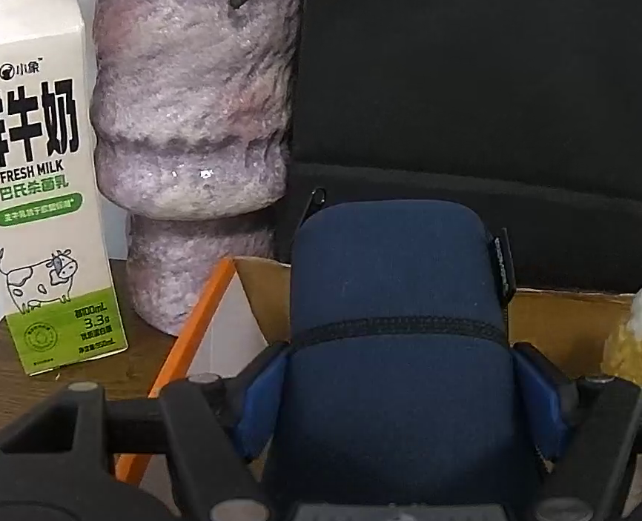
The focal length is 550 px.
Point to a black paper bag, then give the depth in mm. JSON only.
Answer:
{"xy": [525, 42], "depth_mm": 251}

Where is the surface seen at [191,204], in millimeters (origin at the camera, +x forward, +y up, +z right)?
(292, 29, -70)

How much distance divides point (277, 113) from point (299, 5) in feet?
0.20

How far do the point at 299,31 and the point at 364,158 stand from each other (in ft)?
0.25

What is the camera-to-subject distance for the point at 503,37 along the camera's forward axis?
252mm

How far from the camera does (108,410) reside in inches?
3.83

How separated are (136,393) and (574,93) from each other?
0.978 ft

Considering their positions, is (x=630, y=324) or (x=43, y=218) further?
(x=43, y=218)

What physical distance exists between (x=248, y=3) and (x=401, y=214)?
151 millimetres

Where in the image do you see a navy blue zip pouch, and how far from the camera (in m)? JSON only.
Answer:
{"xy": [399, 315], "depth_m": 0.142}

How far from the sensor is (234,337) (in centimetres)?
29.6

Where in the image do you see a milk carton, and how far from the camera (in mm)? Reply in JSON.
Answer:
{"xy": [35, 167], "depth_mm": 260}

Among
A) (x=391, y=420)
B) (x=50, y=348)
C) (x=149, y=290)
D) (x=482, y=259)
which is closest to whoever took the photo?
(x=391, y=420)

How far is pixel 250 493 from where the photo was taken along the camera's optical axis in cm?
6.9

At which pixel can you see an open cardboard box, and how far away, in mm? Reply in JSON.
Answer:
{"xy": [257, 287], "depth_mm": 319}

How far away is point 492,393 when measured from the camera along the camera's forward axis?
125 millimetres

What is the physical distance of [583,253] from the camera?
0.977ft

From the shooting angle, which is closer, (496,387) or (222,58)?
(496,387)

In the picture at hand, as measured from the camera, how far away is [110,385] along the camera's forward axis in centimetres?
31.5

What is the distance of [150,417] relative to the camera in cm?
9.9

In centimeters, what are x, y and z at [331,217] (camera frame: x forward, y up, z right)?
(17.9, 1.4, 0.3)
